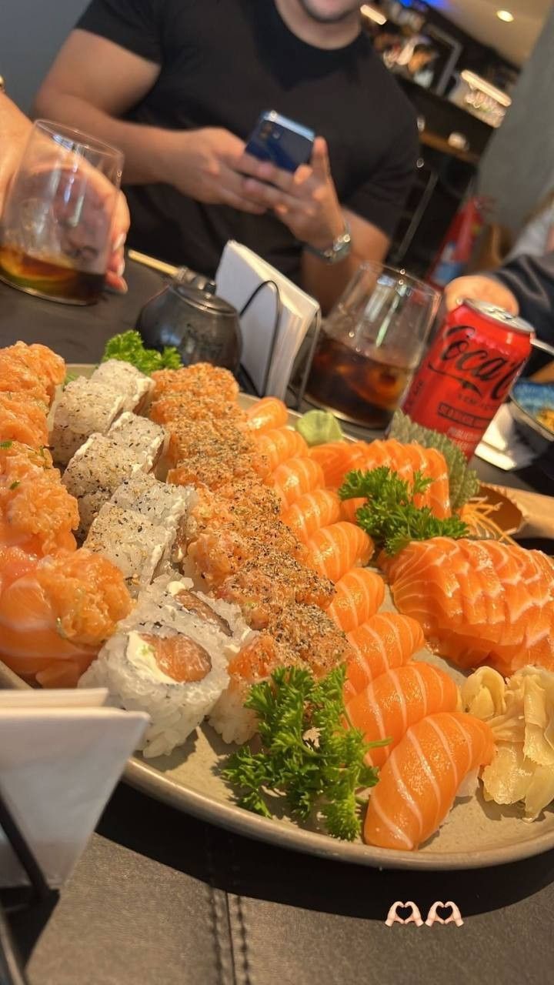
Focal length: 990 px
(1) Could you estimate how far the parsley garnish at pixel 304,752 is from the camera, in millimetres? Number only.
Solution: 376
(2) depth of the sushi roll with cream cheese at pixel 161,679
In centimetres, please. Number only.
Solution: 36.7
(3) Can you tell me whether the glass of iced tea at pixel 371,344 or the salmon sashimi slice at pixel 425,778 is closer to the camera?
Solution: salmon sashimi slice
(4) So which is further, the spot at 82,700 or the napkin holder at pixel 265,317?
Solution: napkin holder at pixel 265,317
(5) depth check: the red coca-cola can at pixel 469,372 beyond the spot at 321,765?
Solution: yes
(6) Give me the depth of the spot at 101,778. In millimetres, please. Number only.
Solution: 302
